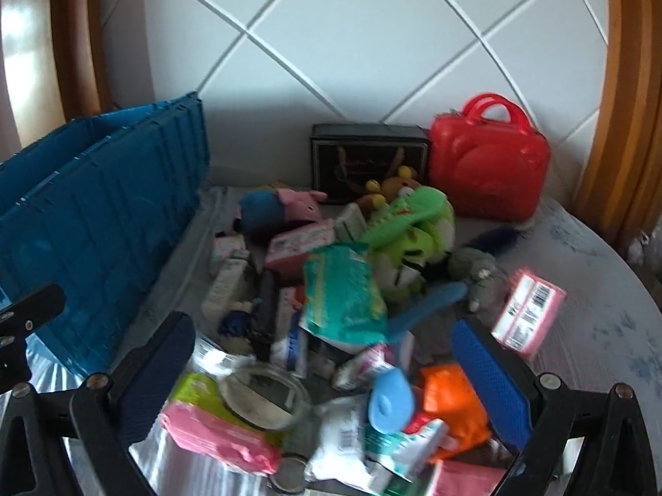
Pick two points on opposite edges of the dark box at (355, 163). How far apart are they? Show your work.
Real size ~ 27.1 cm
Edges: (312, 164), (427, 162)
Size in pixels = sqrt((427 - 312)**2 + (164 - 162)**2) = 115 px
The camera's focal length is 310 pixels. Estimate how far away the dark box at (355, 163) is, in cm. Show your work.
Depth = focal length * real size / size in pixels = 310 * 27.1 / 115 = 73.1 cm
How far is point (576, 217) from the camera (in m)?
0.78
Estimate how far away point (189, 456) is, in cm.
28.8
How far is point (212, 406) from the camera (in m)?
0.30
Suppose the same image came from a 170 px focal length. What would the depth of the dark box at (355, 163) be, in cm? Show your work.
Depth = focal length * real size / size in pixels = 170 * 27.1 / 115 = 40.1 cm
